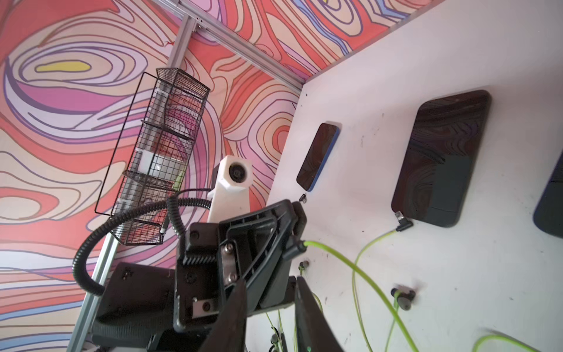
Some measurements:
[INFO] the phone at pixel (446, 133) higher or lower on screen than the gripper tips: Higher
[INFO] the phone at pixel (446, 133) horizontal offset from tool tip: 21 centimeters right
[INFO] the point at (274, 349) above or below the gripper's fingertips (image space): Below
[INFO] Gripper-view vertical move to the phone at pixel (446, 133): Up
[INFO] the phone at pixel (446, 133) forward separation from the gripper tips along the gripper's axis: 18 centimeters
